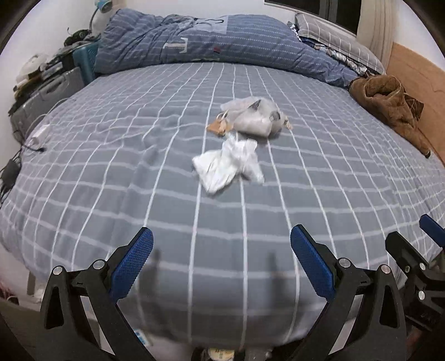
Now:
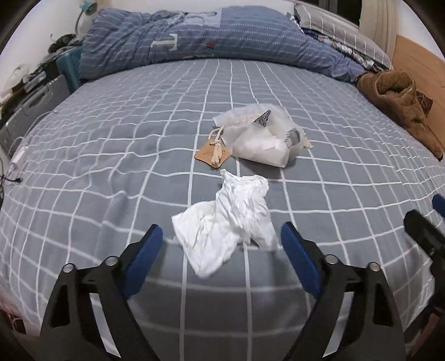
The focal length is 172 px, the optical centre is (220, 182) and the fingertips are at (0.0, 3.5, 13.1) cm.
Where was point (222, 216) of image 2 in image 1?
[226, 157]
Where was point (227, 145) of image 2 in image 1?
[229, 122]
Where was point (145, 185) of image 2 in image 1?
[171, 143]
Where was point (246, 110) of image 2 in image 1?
[244, 101]
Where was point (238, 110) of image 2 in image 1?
[238, 100]
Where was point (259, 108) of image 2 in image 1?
[253, 99]
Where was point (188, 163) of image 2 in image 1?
[202, 132]
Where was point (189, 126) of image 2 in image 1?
[201, 111]
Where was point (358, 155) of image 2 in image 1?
[334, 138]
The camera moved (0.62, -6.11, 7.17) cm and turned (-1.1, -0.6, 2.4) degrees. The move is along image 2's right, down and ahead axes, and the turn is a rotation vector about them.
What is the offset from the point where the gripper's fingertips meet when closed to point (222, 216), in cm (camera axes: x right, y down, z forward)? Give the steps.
Same point in image 1: (226, 157)
Lens distortion: small
With the camera's turn undone = (226, 157) rotated by (1.1, 0.6, -2.4) degrees = (227, 153)
Disparity in y = 153 - 216 = -63 px
Pixels from centre = 153 - 182 = -29 px
Depth = (focal length * move down - pixels from centre * move ahead) / disparity = (172 * (-6.11) - (-29) * 7.17) / (-63) = (-1050.92 - (-207.93)) / (-63) = -842.99 / (-63) = 13.4 cm
Right of the camera = (x - centre x) * depth / focal length = (222 - 220) * 13.4 / 172 = 0.2 cm
Down from the camera = (y - centre y) * depth / focal length = (216 - 182) * 13.4 / 172 = 2.6 cm
From the fingertips = (right, down, depth) - fingertips = (0.2, 2.6, 13.4) - (0.0, 3.5, 13.1) = (0.2, -0.9, 0.3) cm
Between the fingers? maybe
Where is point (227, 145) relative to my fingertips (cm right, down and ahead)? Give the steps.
Same point in image 1: (229, 122)
Lens distortion: too large to triangulate
Depth by eye ≈ 19.8 cm
Right of the camera = (x - centre x) * depth / focal length = (227 - 220) * 19.8 / 172 = 0.8 cm
Down from the camera = (y - centre y) * depth / focal length = (145 - 182) * 19.8 / 172 = -4.3 cm
From the fingertips = (right, down, depth) - fingertips = (0.8, -4.3, 19.8) - (0.0, 3.5, 13.1) = (0.8, -7.8, 6.7) cm
Between the fingers? no
